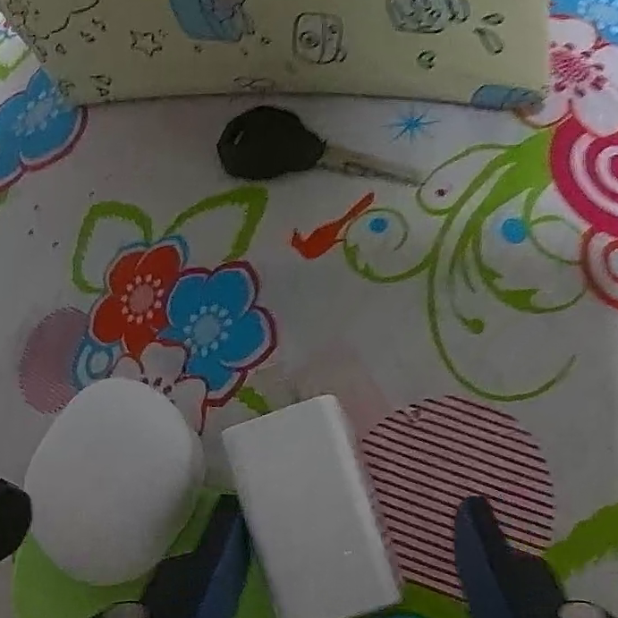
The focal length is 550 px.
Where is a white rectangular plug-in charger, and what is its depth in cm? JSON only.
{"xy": [311, 511], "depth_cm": 10.7}
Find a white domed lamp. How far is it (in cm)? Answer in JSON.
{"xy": [113, 475], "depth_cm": 12.7}
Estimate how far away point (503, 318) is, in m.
0.152
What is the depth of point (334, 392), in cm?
15.2
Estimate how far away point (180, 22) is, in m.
0.153
